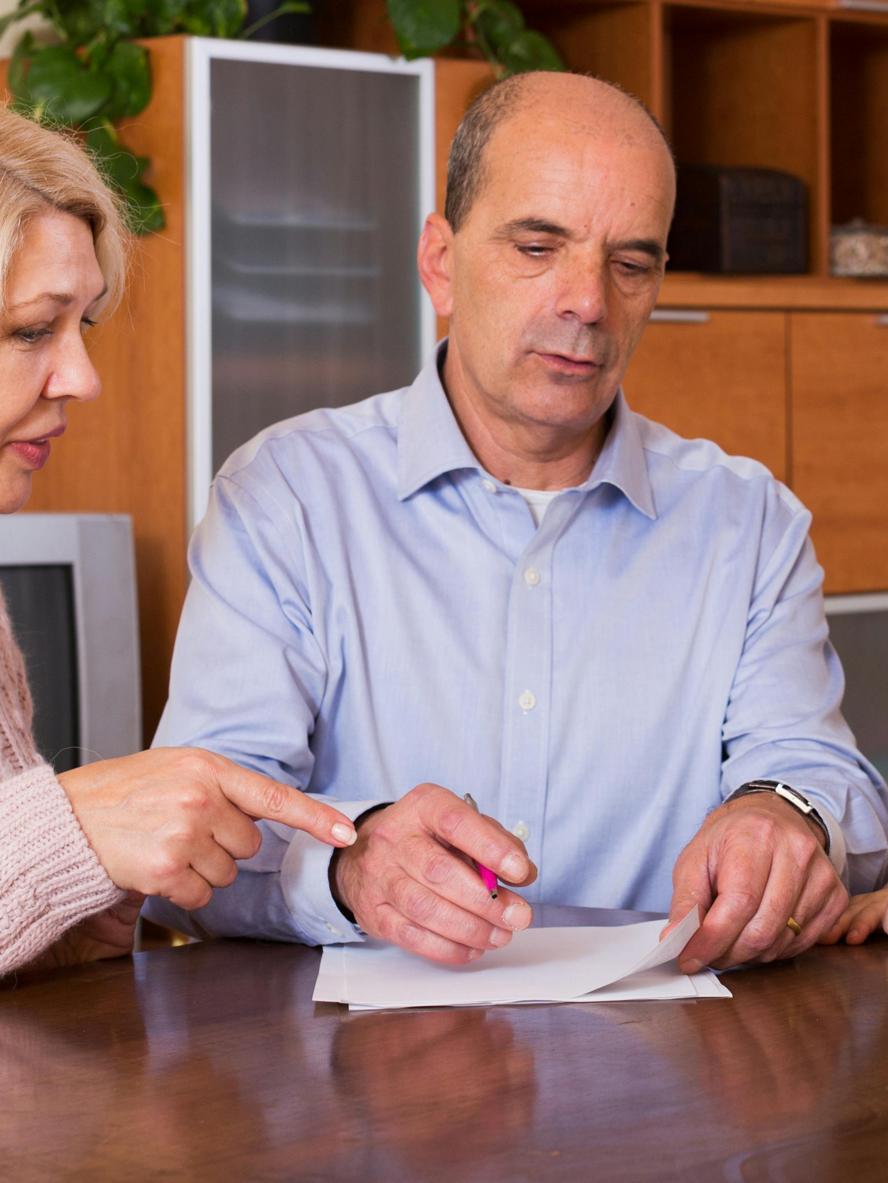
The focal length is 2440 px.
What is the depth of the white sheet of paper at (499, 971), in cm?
156.8
